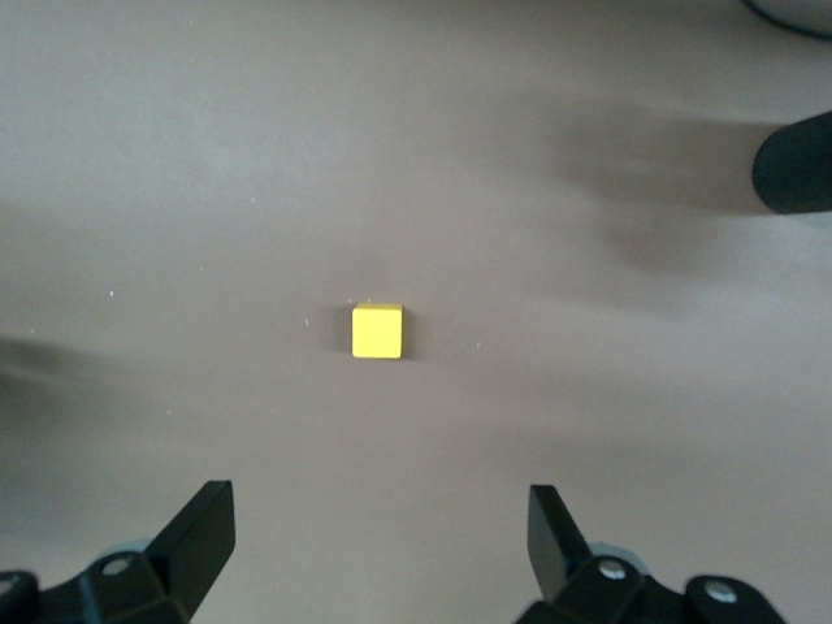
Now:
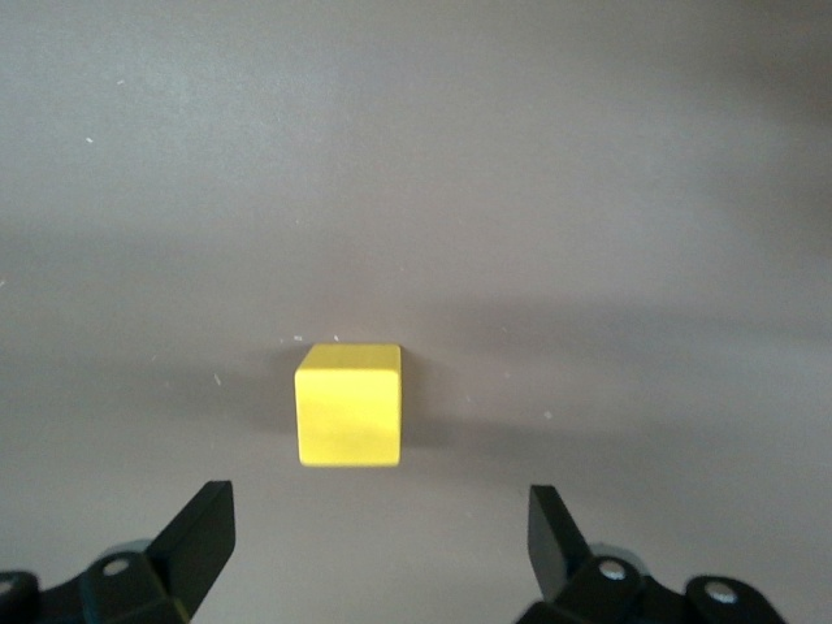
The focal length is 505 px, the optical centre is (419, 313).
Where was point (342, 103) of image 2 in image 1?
[377, 184]
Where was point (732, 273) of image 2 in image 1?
[570, 271]
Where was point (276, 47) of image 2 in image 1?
[346, 158]
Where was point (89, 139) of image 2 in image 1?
[252, 198]
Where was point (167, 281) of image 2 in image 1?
[284, 269]
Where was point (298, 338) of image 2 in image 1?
[349, 300]
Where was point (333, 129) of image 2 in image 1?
[372, 196]
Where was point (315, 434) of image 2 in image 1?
[360, 341]
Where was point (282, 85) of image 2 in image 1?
[348, 175]
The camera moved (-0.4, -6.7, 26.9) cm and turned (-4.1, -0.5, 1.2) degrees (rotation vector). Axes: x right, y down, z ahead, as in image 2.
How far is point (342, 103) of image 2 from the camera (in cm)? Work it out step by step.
Match in image 1: (377, 184)
Lens distortion: small
Without the rotation = (377, 184) rotated by (4.1, 0.5, -1.2) degrees = (377, 146)
Parallax in y = 146 - 103 = 43 px
Pixels from centre = 146 - 313 = -167 px
Depth = (focal length * move down - pixels from centre * move ahead) / parallax = (505 * (-6.7) - (-167) * 26.9) / 43 = (-3383.5 - (-4492.3)) / 43 = 1108.8 / 43 = 25.8 cm
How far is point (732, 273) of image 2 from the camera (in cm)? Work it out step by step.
Match in image 1: (570, 271)
Lens distortion: small
Without the rotation = (570, 271) rotated by (4.1, 0.5, -1.2) degrees = (575, 231)
Parallax in x = 575 - 732 = -157 px
Pixels from centre = 575 - 419 = 156 px
Depth = (focal length * move right - pixels from centre * move ahead) / parallax = (505 * (-0.4) - 156 * 26.9) / (-157) = (-202 - 4196.4) / (-157) = -4398.4 / (-157) = 28.0 cm
